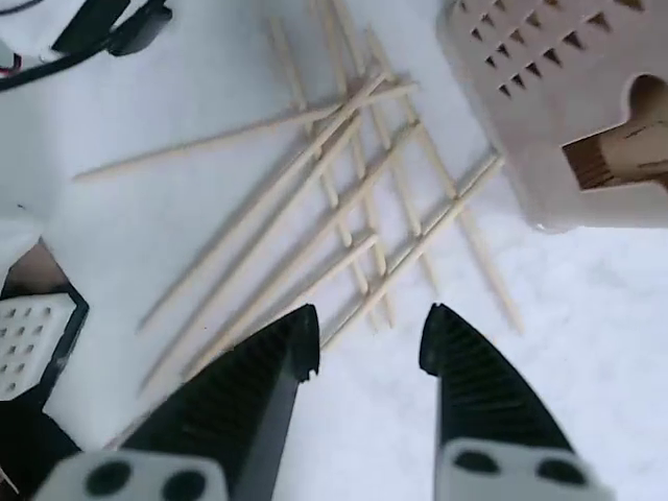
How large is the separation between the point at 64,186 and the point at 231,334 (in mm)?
120

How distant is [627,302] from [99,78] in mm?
328

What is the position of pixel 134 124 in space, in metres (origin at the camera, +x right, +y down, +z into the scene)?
(-0.114, -0.068, 0.256)

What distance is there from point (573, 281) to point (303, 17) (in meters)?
0.218

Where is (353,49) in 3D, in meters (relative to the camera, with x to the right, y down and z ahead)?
(0.004, -0.113, 0.266)

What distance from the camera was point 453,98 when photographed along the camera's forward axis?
0.271 m

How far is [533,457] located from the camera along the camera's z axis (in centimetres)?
7.8

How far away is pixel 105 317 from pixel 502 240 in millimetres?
228

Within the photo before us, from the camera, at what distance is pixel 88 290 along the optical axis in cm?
25.7

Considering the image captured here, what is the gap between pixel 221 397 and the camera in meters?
0.097

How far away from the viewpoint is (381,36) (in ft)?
0.875

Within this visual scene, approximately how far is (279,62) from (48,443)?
249 mm

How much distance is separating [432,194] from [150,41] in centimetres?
17.6

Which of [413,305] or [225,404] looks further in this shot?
[413,305]

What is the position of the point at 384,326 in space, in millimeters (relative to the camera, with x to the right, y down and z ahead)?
(23, 44, 273)

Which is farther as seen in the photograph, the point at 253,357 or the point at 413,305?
the point at 413,305

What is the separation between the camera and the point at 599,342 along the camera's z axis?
0.932 ft

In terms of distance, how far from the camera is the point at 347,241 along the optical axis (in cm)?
26.8

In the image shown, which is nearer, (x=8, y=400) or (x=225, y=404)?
(x=225, y=404)

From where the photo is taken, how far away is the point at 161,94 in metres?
0.257

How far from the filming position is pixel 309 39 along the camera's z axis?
26.3cm
